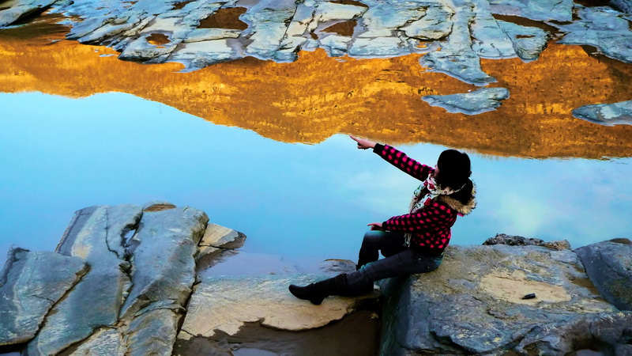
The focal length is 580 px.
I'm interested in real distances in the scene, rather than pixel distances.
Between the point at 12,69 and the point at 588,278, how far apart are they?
776 centimetres

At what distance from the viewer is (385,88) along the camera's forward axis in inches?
270

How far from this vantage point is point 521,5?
984cm

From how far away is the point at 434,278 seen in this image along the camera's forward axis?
3088 mm

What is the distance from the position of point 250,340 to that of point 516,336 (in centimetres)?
138

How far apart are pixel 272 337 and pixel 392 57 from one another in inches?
218

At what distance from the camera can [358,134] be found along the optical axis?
5.71 meters

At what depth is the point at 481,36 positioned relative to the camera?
8.41 m

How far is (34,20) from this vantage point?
10469mm

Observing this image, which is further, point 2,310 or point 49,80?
point 49,80

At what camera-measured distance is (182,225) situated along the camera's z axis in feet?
13.1

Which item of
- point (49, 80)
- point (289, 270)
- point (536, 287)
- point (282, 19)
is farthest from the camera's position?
point (282, 19)

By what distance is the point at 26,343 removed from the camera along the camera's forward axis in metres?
2.97

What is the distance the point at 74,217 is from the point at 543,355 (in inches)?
132

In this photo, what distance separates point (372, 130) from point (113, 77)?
3754 mm

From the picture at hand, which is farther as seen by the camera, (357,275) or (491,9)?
(491,9)

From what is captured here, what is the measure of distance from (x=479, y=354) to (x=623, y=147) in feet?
12.2

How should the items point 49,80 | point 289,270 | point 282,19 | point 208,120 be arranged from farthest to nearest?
point 282,19
point 49,80
point 208,120
point 289,270

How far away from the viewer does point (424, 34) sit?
852cm

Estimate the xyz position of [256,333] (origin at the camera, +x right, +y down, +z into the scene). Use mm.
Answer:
(-327, 852, 3189)

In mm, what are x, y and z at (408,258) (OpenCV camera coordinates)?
(483, 421, 3051)

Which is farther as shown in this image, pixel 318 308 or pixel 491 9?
pixel 491 9

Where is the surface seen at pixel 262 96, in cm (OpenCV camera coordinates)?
(-61, -93, 667)
